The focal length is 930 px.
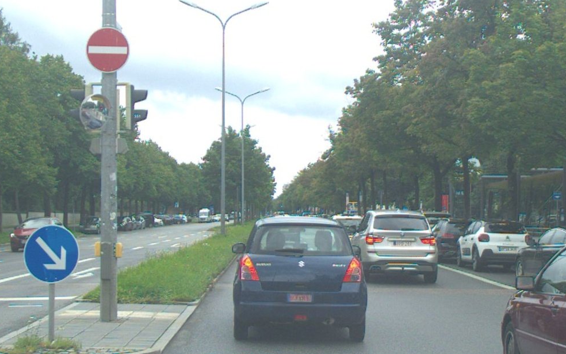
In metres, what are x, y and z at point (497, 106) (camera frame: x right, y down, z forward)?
(5.94, -1.85, 25.66)

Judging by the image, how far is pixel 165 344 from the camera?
1078cm

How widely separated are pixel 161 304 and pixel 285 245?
4.52 metres

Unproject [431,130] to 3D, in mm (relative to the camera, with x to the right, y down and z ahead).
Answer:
(6556, -1963, 40887)

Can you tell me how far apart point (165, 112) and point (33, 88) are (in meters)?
56.2

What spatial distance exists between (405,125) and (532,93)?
1853cm

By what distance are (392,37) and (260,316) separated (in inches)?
1563

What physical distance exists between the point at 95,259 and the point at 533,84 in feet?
64.6

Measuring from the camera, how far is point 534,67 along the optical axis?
84.7 ft

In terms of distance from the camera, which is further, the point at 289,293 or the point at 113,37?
the point at 113,37

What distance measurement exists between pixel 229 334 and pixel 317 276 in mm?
2038

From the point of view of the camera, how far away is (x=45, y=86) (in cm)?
6584

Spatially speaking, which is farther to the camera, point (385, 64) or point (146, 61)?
point (385, 64)

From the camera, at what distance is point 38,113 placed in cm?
5831

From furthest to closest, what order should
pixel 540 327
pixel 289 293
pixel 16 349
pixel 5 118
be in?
pixel 5 118 → pixel 289 293 → pixel 16 349 → pixel 540 327

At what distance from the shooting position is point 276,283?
10799 mm

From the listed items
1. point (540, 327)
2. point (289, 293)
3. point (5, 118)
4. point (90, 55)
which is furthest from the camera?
point (5, 118)

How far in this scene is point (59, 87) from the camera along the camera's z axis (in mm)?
79465

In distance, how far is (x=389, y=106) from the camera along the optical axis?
49.4 meters

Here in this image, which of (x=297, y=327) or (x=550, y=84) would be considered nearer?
(x=297, y=327)

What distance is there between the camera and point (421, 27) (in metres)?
49.8

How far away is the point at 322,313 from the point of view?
10721mm

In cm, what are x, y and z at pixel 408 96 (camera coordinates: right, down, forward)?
(566, -345, 4196)
